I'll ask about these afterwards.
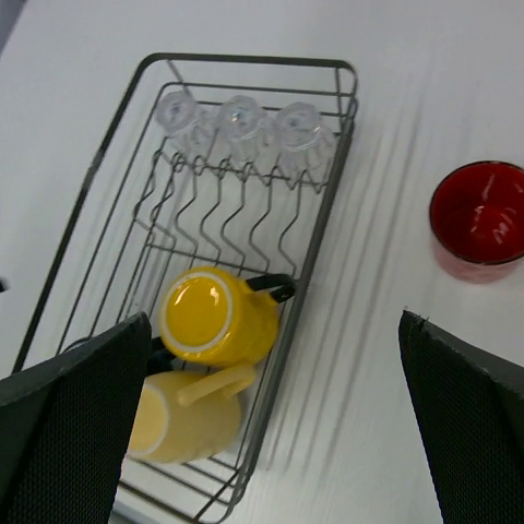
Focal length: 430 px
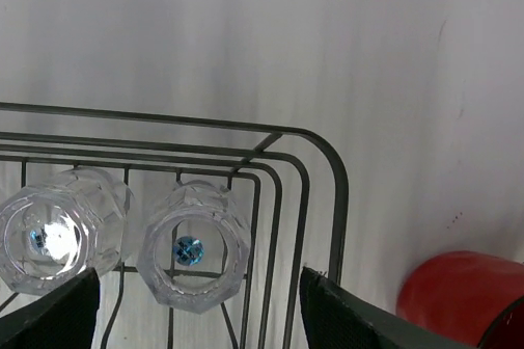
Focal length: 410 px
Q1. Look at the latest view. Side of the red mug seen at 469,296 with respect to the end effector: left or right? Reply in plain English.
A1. To grasp the red mug seen at 469,296, the jaws have to slide right.

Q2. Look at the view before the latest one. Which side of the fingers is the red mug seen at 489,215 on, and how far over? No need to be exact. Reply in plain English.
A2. The left-right offset of the red mug seen at 489,215 with respect to the end effector is 204 millimetres right.

